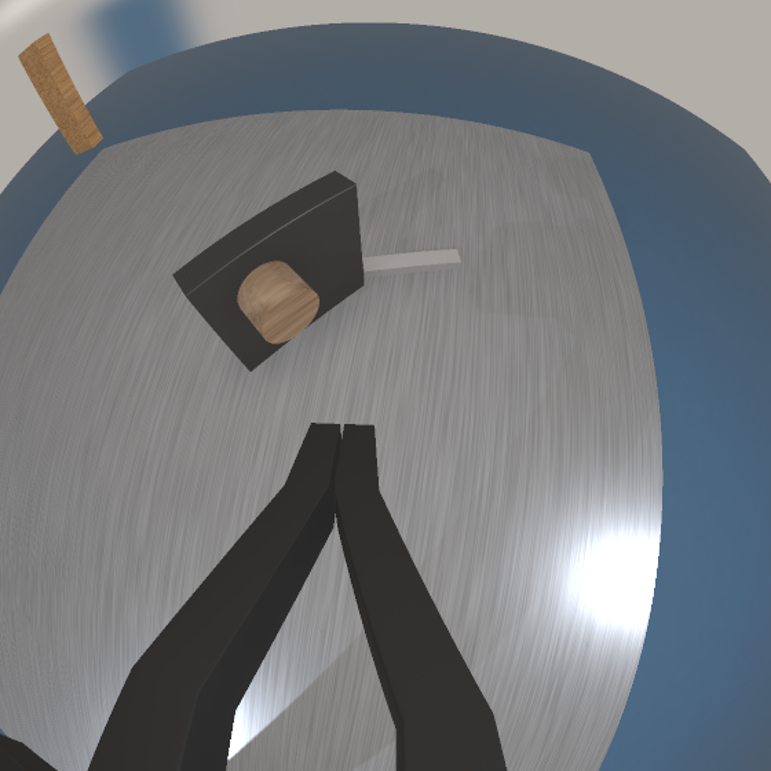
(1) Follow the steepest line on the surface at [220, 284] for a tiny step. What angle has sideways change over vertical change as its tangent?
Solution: ~0 deg
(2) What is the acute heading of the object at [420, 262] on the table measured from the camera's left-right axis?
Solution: ~9 deg
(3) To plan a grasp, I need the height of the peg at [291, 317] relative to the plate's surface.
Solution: ~2.8 cm
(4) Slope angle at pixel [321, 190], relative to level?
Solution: ~0 deg
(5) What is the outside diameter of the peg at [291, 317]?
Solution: ~3.8 cm
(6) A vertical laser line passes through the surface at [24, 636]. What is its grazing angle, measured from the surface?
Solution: ~90 deg
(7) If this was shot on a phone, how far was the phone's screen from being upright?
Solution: ~70 deg
